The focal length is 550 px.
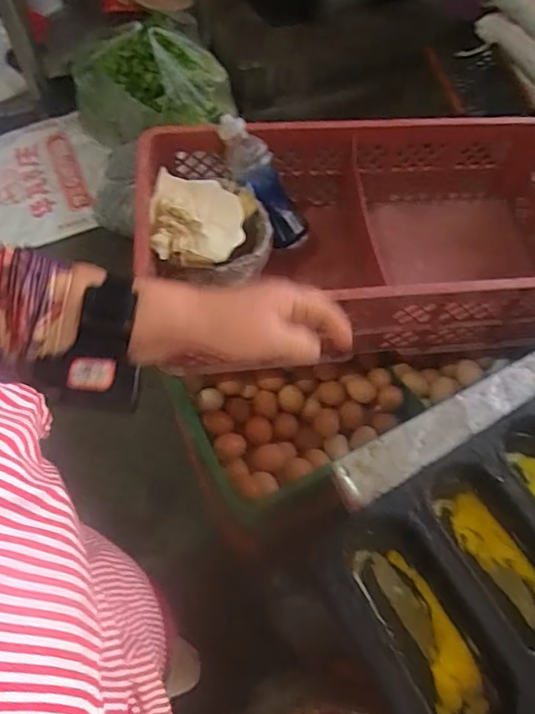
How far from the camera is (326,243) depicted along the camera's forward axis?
3.064 ft

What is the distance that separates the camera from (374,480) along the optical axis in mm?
568

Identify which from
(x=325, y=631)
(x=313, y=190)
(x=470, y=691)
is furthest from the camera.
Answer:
(x=325, y=631)

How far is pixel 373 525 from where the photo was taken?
1.709 ft

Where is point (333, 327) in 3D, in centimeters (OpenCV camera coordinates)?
(5.6, -2.6, 45.7)

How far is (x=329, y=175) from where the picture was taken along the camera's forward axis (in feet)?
2.998

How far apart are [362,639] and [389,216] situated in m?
0.696

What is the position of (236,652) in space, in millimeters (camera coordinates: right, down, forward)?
(-54, 555, 1101)

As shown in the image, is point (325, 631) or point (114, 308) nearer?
point (114, 308)

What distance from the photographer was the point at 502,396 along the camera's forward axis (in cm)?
62.3

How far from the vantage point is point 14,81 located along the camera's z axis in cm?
158.1

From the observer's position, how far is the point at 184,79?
4.801 ft

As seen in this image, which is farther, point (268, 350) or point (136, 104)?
point (136, 104)

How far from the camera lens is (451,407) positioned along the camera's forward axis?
0.612 metres

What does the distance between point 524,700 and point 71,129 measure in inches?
71.94

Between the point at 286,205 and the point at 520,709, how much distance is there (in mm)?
665

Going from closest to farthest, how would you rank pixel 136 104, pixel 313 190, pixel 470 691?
pixel 470 691
pixel 313 190
pixel 136 104

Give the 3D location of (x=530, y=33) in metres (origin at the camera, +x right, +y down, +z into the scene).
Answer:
(0.792, -0.973, 1.518)

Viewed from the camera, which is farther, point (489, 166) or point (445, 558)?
point (489, 166)

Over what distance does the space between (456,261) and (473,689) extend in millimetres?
663

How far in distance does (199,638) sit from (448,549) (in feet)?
2.640

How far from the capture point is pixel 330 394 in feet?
2.945

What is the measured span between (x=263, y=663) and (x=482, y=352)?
2.305ft
